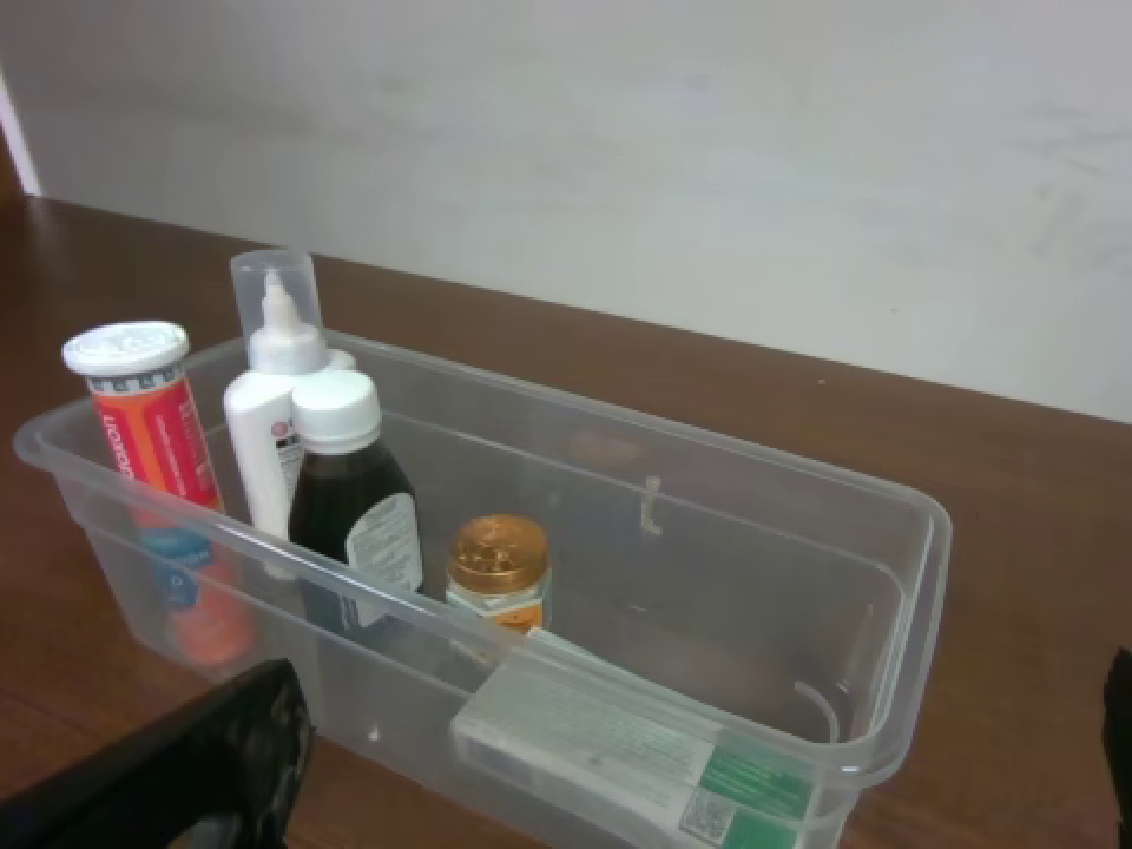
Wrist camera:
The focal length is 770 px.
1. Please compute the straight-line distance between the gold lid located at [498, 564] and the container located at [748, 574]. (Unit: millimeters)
Roughly 100 mm.
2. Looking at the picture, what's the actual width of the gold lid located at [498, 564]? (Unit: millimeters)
Roughly 37 mm.
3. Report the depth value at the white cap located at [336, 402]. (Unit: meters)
Roughly 0.280 m.
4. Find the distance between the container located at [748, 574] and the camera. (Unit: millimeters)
Roughly 309 mm.
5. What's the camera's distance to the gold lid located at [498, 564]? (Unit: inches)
Roughly 12.0 in.
